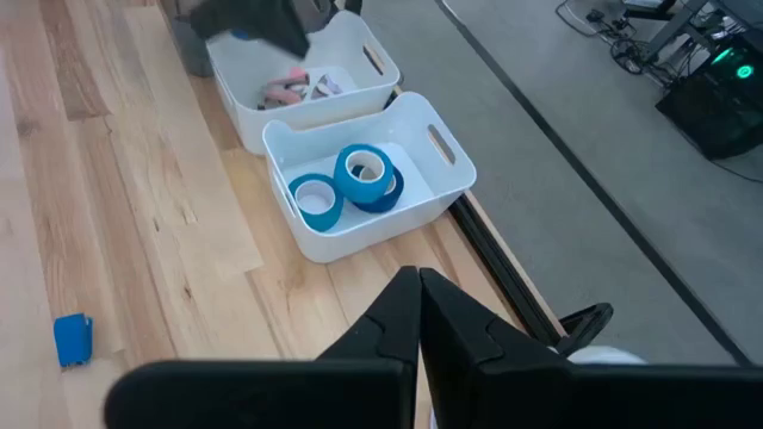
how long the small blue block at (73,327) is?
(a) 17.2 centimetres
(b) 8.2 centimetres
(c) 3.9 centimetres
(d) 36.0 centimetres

(c)

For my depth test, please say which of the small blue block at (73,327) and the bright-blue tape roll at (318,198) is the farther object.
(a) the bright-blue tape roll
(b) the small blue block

(a)

